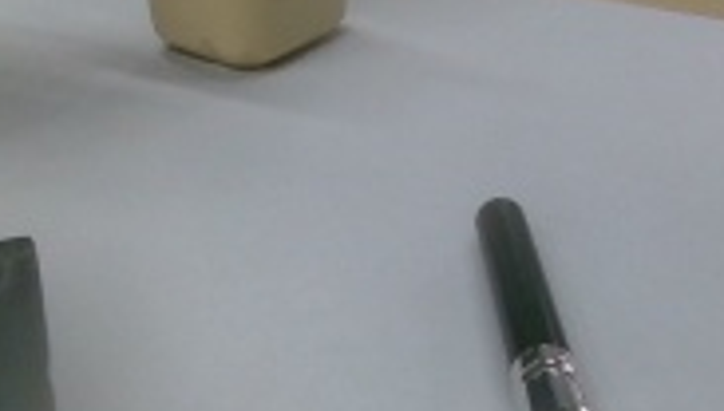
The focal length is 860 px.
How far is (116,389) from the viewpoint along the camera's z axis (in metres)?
0.240

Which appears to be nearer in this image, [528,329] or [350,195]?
[528,329]

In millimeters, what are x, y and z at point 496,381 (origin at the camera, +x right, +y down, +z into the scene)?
(37, 48, 233)

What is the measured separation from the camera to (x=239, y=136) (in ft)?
1.188

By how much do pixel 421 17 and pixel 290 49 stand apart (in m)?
0.085

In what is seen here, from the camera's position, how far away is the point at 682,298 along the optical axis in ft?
0.839

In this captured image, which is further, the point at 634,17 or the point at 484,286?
the point at 634,17

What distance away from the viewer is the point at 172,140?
14.31 inches

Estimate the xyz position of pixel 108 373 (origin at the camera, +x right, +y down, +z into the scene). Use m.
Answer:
(-0.071, 0.048, 0.245)

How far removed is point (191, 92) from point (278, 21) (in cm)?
5.3

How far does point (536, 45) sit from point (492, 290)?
8.17 inches

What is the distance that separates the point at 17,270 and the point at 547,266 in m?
0.212

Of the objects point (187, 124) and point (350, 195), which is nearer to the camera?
point (350, 195)

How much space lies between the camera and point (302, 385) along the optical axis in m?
0.236

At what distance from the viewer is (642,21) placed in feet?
1.452

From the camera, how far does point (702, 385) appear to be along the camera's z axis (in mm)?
225

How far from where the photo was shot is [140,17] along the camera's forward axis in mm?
494

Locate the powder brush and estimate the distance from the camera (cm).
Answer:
[547, 409], 20.2 cm
